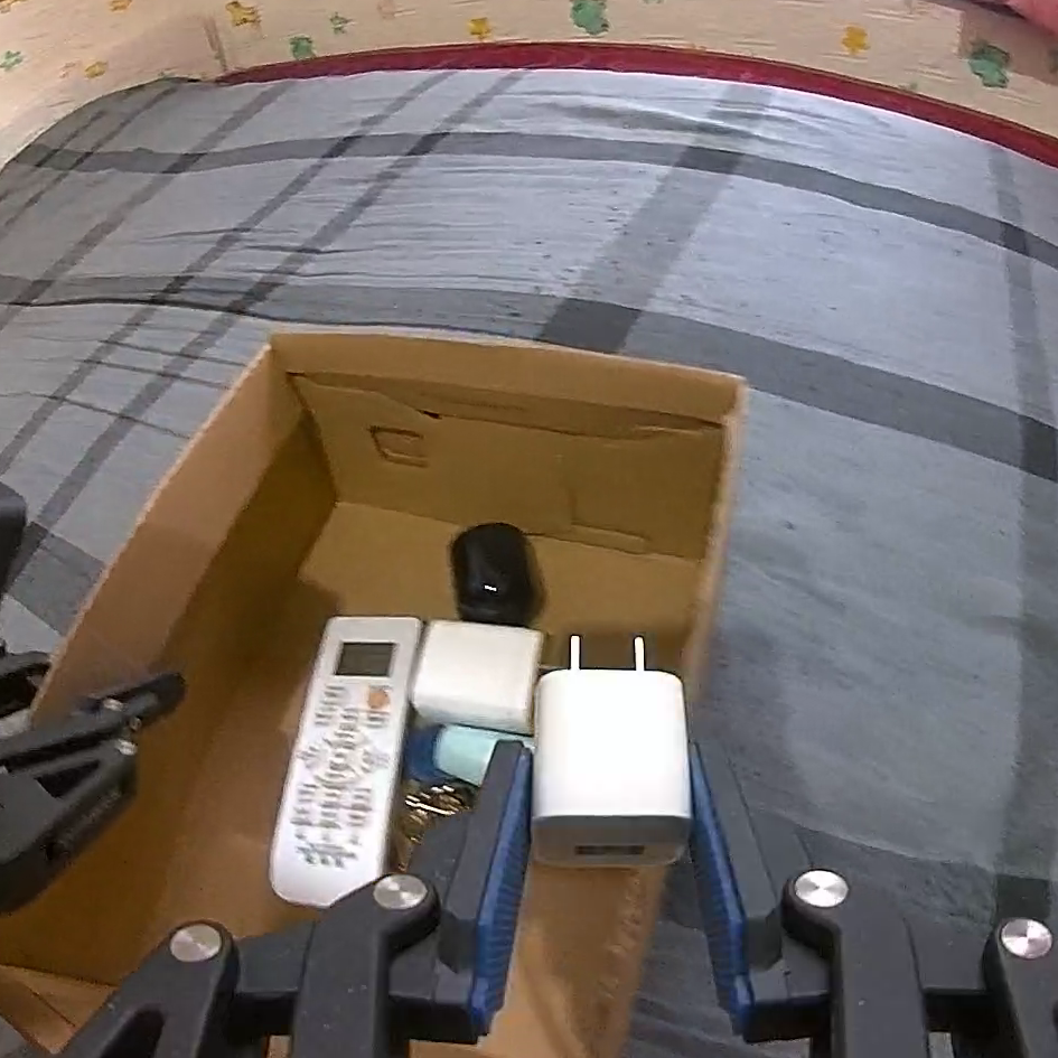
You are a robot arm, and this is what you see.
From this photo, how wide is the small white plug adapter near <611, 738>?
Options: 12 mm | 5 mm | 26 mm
26 mm
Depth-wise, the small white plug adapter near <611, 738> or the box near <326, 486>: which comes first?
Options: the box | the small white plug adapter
the small white plug adapter
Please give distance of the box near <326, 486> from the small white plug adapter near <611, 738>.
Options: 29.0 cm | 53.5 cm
29.0 cm
